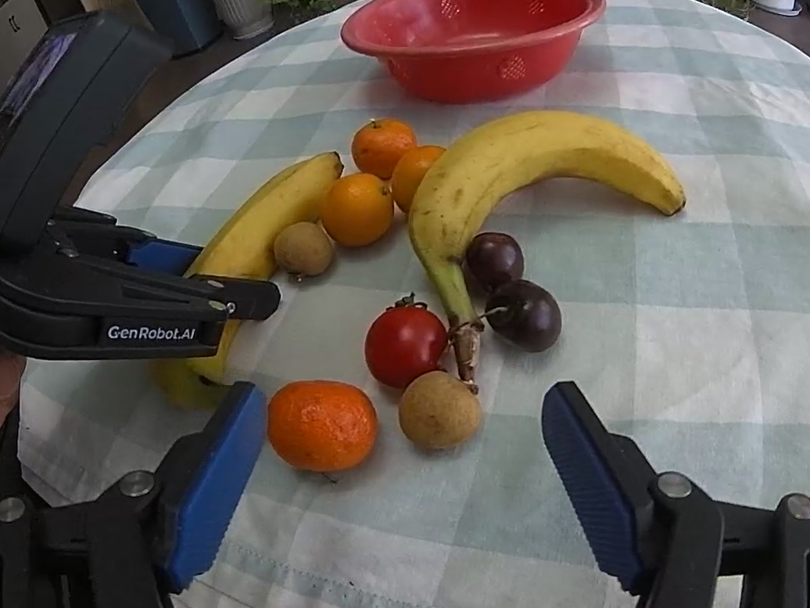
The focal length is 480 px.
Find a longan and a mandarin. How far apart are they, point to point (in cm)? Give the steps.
Longan: pixel (439, 410), depth ≈ 15.2 cm
Mandarin: pixel (321, 424), depth ≈ 14.7 cm
Gap across the image ≈ 3.9 cm
Depth gap = 15.2 − 14.7 = 0.5 cm
Distance = √(gap across the image² + depth gap²) = √(3.9² + 0.5²) = 3.9 cm
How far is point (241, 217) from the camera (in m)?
0.23
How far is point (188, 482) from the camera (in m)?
0.07
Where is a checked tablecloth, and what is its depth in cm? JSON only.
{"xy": [752, 347], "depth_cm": 15.3}
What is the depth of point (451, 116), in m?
0.31
